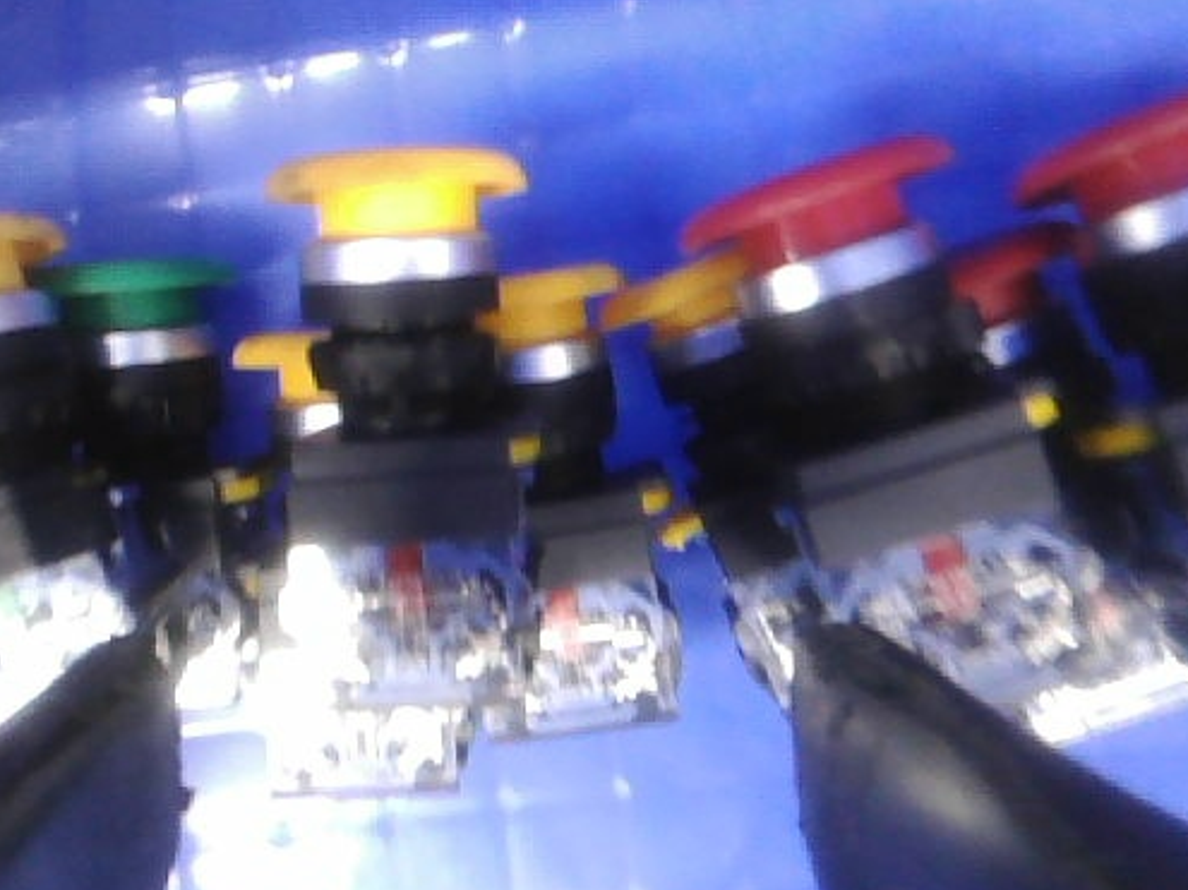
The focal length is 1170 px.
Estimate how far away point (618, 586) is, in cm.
19.5
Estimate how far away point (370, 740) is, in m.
0.202
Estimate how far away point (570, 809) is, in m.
0.227
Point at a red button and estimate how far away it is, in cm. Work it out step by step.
Pixel: (841, 202)
Endpoints: (807, 169), (835, 248)
Size in the image = √((835 − 807)² + (248 − 169)²) = 84 px
Physical size ≈ 1.2 cm
Depth = focal length × physical size ÷ size in the image = 1170 × 1.2 ÷ 84 = 16.7 cm
